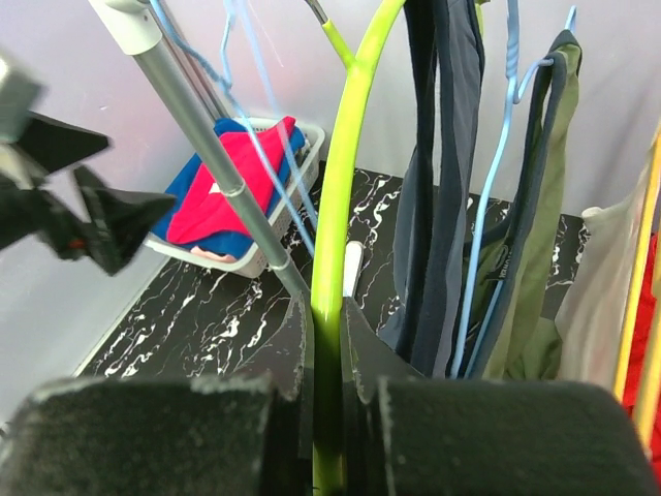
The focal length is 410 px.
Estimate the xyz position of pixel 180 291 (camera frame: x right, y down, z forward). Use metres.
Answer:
(-0.305, 0.078, 0.798)

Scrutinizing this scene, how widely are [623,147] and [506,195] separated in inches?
7.95

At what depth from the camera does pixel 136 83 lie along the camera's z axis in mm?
751

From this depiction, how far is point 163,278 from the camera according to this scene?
2.716ft

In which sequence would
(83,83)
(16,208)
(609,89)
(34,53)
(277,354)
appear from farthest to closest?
(83,83), (34,53), (609,89), (16,208), (277,354)

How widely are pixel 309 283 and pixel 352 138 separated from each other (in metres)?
0.60

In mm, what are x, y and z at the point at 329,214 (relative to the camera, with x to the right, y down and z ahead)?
(-2, -13, 134)

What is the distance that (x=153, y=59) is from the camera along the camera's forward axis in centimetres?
24.7

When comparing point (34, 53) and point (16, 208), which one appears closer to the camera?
point (16, 208)

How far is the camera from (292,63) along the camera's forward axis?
27.36 inches

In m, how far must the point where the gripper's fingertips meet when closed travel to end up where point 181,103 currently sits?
0.20

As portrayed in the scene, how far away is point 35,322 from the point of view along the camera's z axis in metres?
0.72

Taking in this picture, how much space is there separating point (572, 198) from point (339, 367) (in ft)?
2.18

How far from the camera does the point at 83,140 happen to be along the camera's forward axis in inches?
13.57

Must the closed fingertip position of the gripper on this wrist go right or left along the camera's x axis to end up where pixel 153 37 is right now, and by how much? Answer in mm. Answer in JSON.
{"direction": "left", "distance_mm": 107}

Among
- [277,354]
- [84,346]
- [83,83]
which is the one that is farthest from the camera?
[84,346]

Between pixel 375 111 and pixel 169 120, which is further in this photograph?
pixel 169 120

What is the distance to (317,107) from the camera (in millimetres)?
763

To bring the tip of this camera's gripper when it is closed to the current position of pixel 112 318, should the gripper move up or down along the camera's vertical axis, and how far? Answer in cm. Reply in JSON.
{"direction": "down", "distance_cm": 11.4}

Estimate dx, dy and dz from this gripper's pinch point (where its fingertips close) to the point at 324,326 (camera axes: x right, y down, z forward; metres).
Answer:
(-0.001, 0.002, -0.030)

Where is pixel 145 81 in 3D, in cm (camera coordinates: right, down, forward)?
(-36.0, -32.6, 76.2)

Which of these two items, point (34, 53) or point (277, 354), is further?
point (34, 53)

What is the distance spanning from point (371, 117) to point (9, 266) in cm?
65.9

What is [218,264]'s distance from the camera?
0.67 m

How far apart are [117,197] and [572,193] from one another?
0.64 metres

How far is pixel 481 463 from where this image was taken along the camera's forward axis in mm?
30
